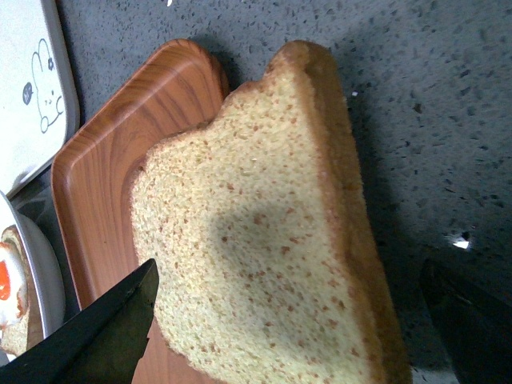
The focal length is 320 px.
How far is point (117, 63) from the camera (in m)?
0.207
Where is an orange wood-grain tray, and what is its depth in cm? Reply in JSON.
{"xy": [178, 90], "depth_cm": 16.4}
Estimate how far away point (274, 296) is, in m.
0.101
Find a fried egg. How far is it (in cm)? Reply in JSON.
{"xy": [13, 282], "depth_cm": 31.5}
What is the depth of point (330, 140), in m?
0.082
